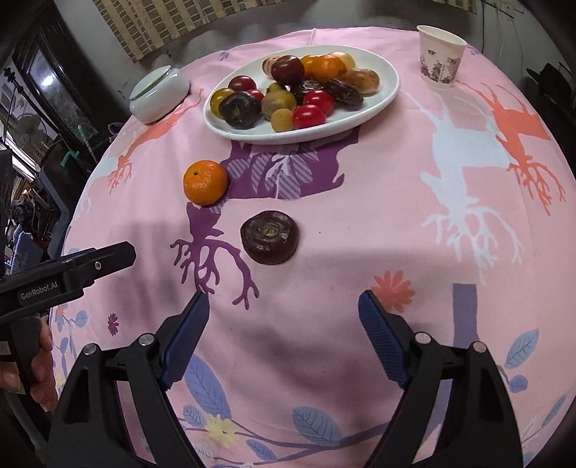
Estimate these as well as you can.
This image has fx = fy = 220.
### The dark brown round fruit @ (269, 237) and the orange mandarin @ (205, 182): which of them is farther from the lens?
The farther one is the orange mandarin.

### Does a 2 cm opening suffice to grasp the dark brown round fruit @ (269, 237) across its width?
nope

### What depth does the camera see the pale lidded ceramic jar @ (158, 94) at?
30.4 cm from the camera.

